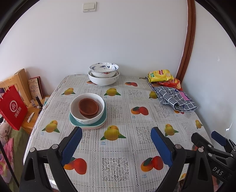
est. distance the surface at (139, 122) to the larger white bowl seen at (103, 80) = 28 centimeters
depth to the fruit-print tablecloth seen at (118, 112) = 39 centimeters
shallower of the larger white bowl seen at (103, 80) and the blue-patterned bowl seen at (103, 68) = the larger white bowl
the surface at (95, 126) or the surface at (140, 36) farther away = the surface at (140, 36)
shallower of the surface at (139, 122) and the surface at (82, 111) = the surface at (82, 111)
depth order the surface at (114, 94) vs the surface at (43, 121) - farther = the surface at (114, 94)
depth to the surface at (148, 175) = 20 centimeters
